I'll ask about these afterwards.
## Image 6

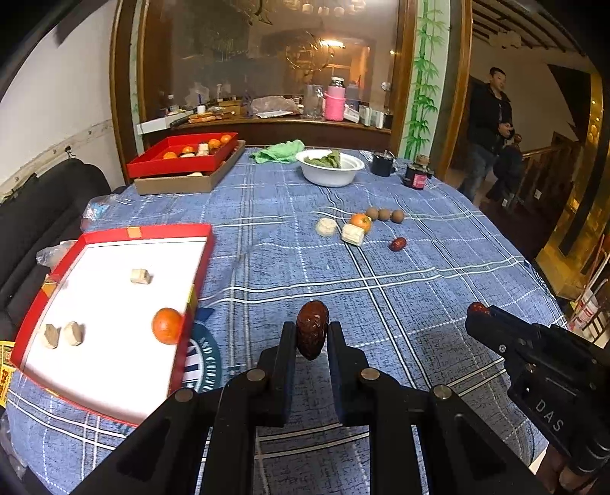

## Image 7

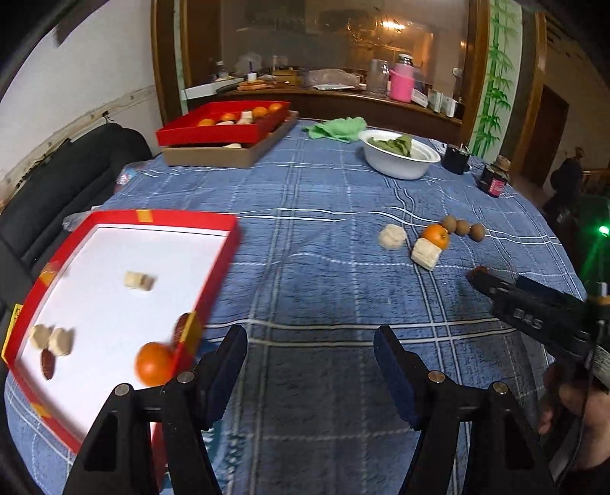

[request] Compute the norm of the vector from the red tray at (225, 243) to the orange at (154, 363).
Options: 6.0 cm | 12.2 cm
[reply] 12.2 cm
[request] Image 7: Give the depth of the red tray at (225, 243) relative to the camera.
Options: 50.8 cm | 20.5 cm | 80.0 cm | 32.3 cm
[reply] 20.5 cm
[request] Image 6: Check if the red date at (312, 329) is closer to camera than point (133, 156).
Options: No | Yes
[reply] Yes
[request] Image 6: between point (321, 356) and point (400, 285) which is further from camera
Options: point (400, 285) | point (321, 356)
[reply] point (400, 285)
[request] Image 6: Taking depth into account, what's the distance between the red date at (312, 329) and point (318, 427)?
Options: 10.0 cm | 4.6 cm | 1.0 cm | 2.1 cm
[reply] 10.0 cm
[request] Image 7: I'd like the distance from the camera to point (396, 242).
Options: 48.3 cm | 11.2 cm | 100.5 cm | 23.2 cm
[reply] 23.2 cm
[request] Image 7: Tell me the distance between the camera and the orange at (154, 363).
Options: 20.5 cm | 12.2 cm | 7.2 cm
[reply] 12.2 cm
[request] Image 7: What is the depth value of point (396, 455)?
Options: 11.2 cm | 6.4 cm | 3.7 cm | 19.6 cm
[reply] 11.2 cm
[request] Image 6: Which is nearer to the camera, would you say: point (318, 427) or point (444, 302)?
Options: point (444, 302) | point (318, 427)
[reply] point (318, 427)
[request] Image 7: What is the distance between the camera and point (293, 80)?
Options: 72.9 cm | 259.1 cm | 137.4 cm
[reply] 72.9 cm
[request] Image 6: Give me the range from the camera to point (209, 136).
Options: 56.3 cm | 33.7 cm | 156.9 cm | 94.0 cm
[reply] 56.3 cm
